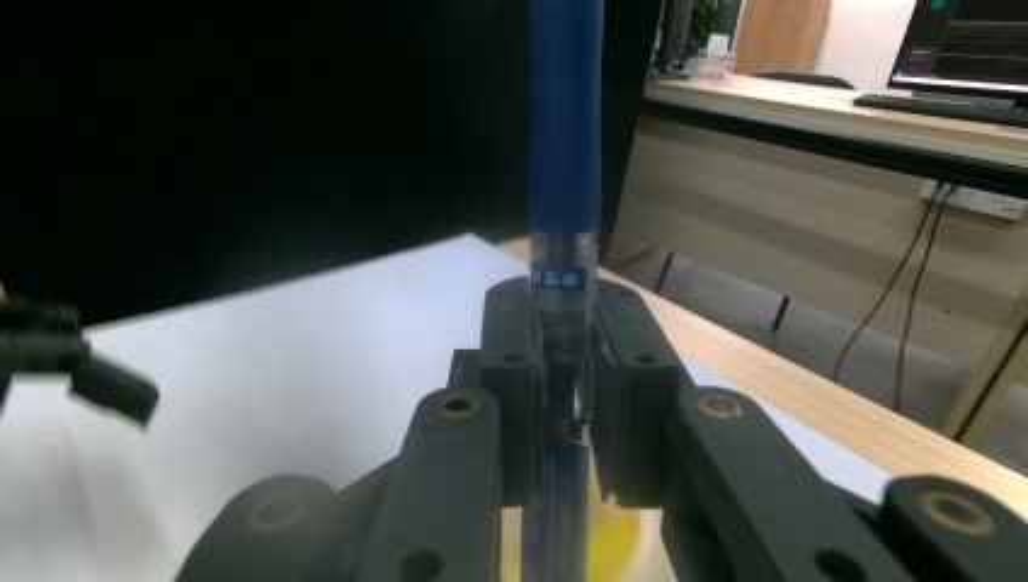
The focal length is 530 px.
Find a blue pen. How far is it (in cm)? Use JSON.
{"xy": [566, 49], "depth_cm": 7.6}
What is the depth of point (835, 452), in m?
0.34
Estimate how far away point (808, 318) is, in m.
1.83
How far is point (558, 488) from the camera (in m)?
0.09
